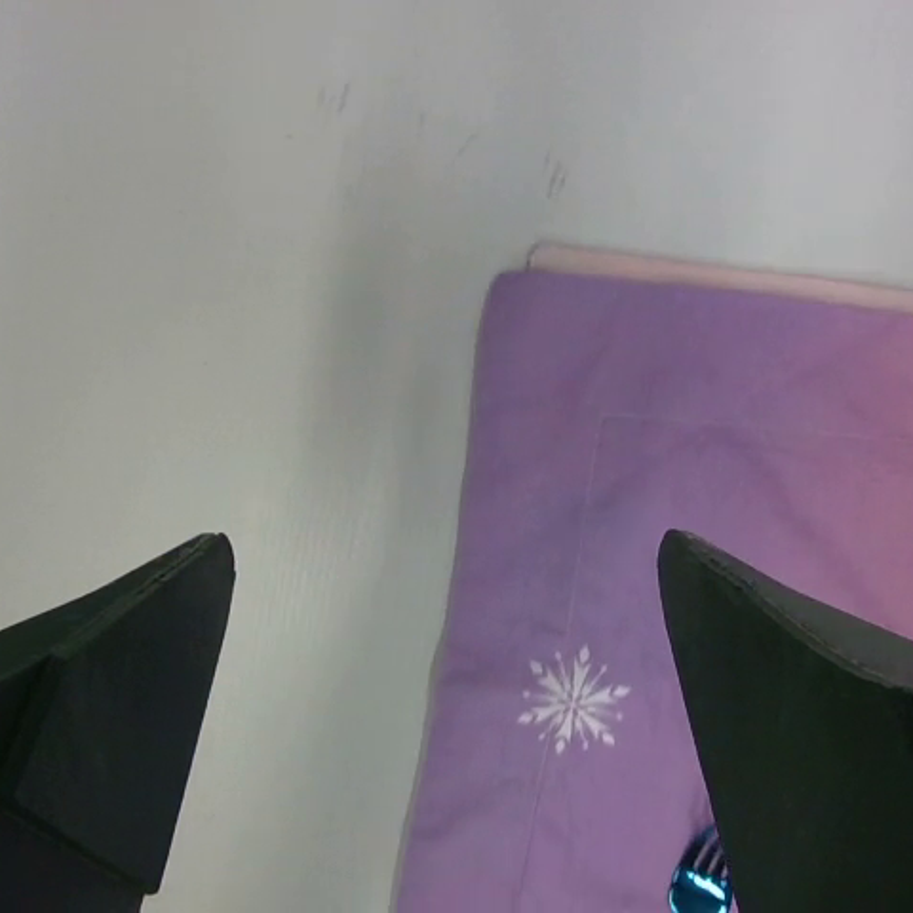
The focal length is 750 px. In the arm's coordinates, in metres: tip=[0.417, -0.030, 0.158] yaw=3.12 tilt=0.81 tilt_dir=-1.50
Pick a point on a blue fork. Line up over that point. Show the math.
Blue fork: at (691, 885)
Where the gripper would land: (484, 484)
Error right in the image ≈ 0.081 m
Error up in the image ≈ -0.157 m
Image right, in the arm's axes = (cos(yaw), sin(yaw)) = (cos(3.12), sin(3.12)) = (-1.000, 0.022)
Image up, in the arm's axes = (-sin(yaw), cos(yaw)) = (-0.022, -1.000)
Move = error right × image right + error up × image up = 0.081 × (-1.000, 0.022) + (-0.157) × (-0.022, -1.000) = (-0.078, 0.159) m
New position = tip + move = (0.417, -0.030) + (-0.078, 0.159) = (0.339, 0.129) m
Length of the move = √((-0.078)² + 0.159²) = 0.177 m
Lined up already (within 0.02 m)? 0.177 ≥ 0.02, so no
